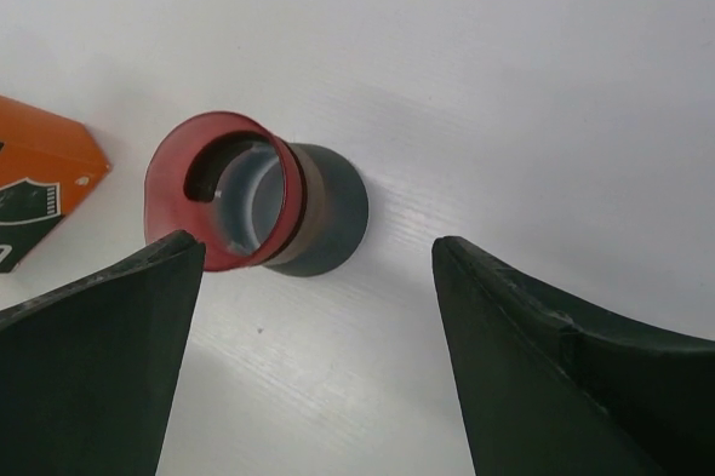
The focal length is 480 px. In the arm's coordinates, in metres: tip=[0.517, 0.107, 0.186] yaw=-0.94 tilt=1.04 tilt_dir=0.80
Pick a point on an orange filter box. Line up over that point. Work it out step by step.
Orange filter box: at (18, 164)
Spot straight below the gripper: (393, 246)
Offset right in the image: about -0.240 m
Offset up in the image: about 0.054 m
Image right, in the arm's axes = (cos(yaw), sin(yaw)) = (cos(-0.94), sin(-0.94)) = (0.590, -0.808)
Image up, in the arm's axes = (-sin(yaw), cos(yaw)) = (0.808, 0.590)
Move = offset right * image right + offset up * image up = -0.240 * (0.590, -0.808) + 0.054 * (0.808, 0.590) = (-0.098, 0.226) m
Target = tip + move = (0.517, 0.107) + (-0.098, 0.226) = (0.419, 0.333) m
Distance to move = sqrt((-0.098)^2 + 0.226^2) = 0.246 m
Lined up already (within 0.02 m)? 0.246 >= 0.02, so no
